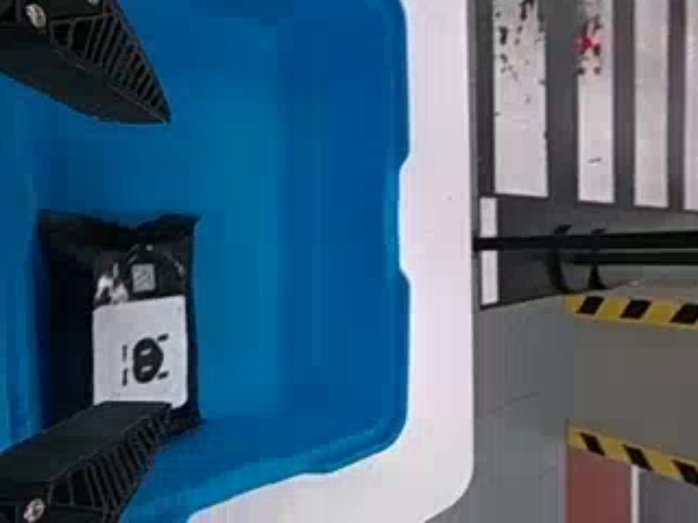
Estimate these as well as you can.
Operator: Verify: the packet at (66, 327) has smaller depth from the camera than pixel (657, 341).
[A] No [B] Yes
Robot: [B] Yes
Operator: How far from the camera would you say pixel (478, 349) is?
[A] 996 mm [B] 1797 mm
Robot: [B] 1797 mm
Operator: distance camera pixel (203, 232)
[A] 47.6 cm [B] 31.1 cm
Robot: [B] 31.1 cm
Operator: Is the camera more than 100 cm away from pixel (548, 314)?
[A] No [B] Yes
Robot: [B] Yes
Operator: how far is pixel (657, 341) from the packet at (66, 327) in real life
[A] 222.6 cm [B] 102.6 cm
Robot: [A] 222.6 cm
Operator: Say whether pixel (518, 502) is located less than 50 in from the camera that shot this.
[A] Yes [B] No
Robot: [B] No
